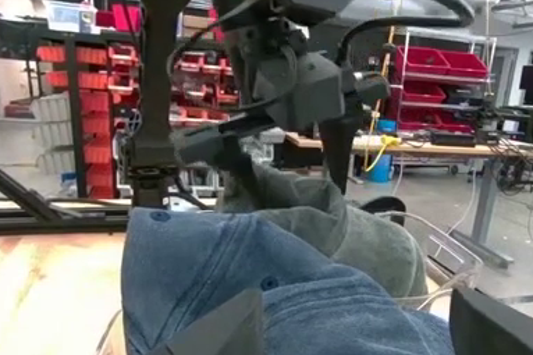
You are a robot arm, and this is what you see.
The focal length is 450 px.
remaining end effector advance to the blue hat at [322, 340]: 6.9 cm.
